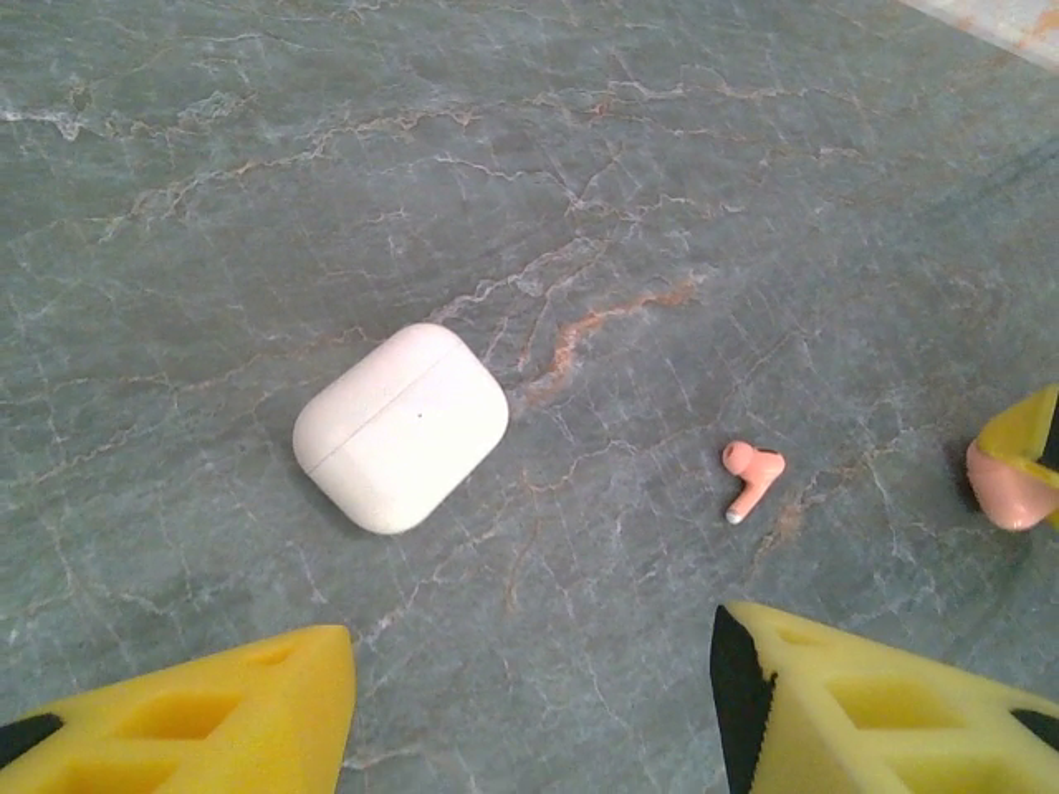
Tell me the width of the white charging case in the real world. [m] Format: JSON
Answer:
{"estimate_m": 0.058}
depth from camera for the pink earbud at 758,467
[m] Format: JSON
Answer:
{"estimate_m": 0.242}
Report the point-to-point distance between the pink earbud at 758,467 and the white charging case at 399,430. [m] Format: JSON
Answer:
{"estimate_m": 0.140}
